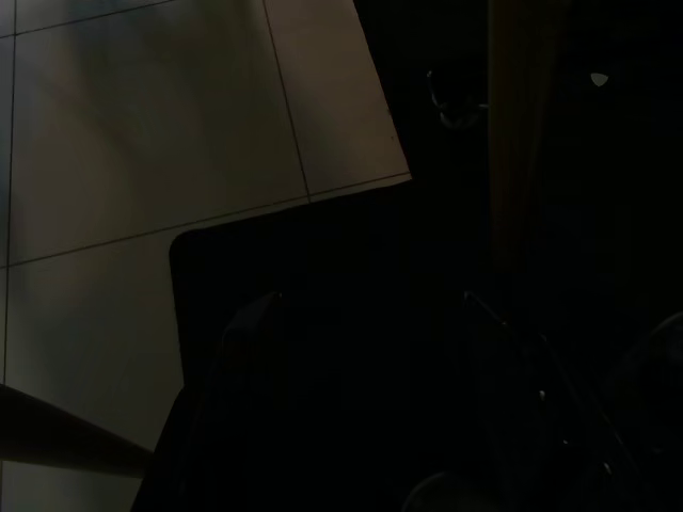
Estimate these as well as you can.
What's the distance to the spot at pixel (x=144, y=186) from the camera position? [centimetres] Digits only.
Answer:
87.7
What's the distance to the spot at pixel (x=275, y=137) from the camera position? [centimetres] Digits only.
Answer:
88.4
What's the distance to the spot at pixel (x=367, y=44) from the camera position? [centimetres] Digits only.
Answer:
94.2
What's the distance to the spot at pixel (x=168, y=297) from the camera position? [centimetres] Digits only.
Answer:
80.1
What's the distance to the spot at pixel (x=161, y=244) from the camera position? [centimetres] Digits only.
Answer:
83.7
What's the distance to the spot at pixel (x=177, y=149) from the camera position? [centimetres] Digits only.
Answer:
89.7
